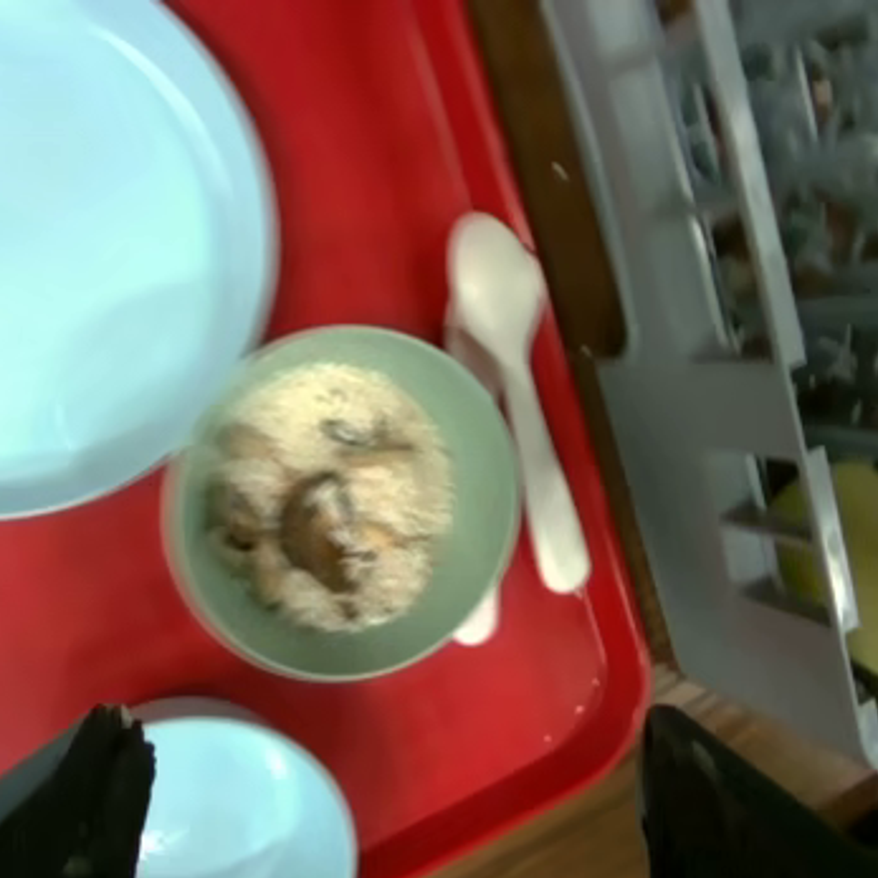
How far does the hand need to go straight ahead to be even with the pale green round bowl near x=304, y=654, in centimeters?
About 15.8 cm along the axis.

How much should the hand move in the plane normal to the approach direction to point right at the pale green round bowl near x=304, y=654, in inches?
You'd move 1.2 in to the left and 4.6 in down.

